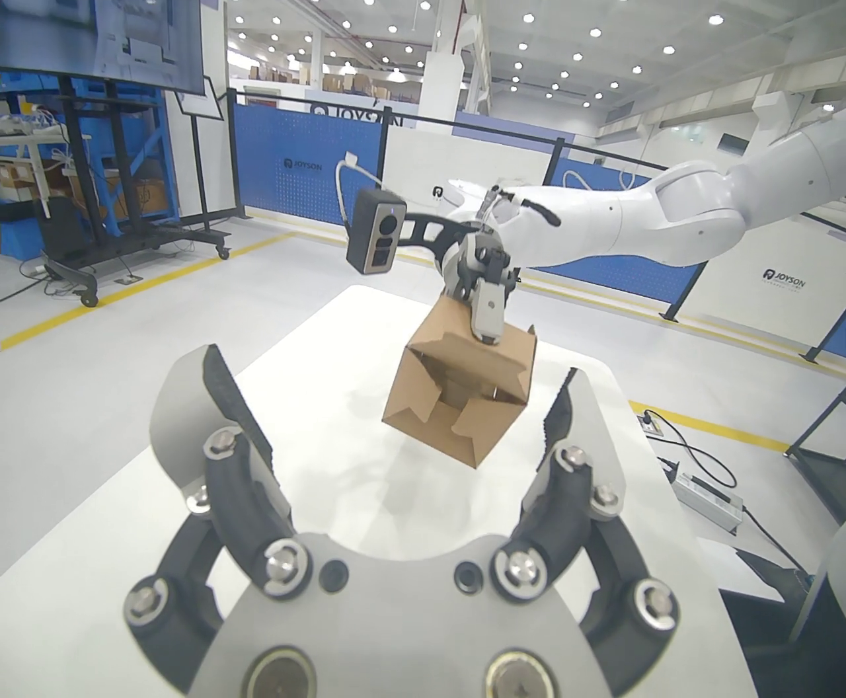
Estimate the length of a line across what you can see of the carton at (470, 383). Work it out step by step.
Physical size ~ 8.0 cm
Endpoints: (403, 350), (523, 410)
Size in the image = sqrt((523 - 403)**2 + (410 - 350)**2) = 134 px
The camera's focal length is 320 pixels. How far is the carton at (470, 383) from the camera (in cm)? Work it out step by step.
Distance = focal length * physical size / size in the image = 320 * 8.0 / 134 = 19.1 cm
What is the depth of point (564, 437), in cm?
9.1
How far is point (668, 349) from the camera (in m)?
2.31
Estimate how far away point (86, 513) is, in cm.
23.9
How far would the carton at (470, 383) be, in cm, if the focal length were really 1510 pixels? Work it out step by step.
Distance = focal length * physical size / size in the image = 1510 * 8.0 / 134 = 90.1 cm
